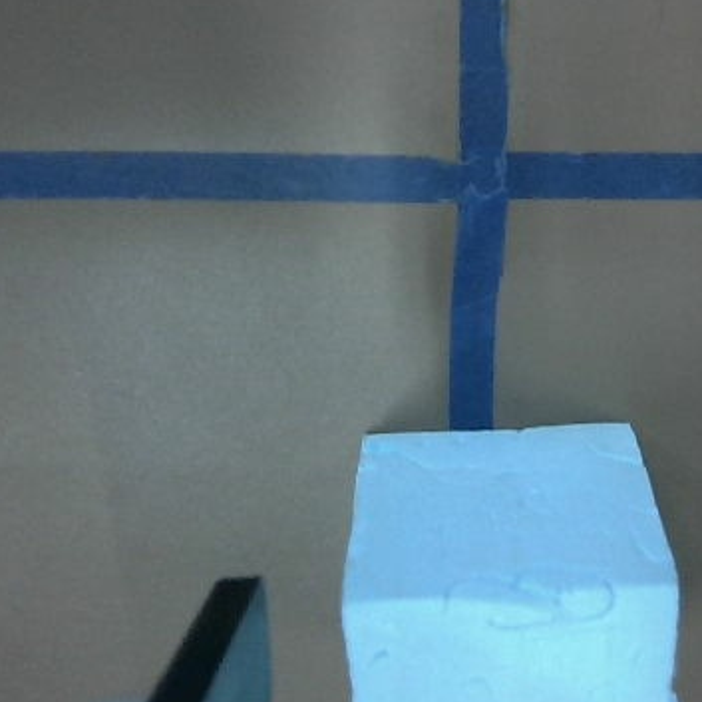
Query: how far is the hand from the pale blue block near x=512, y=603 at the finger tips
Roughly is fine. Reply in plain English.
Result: Close to 8 millimetres.
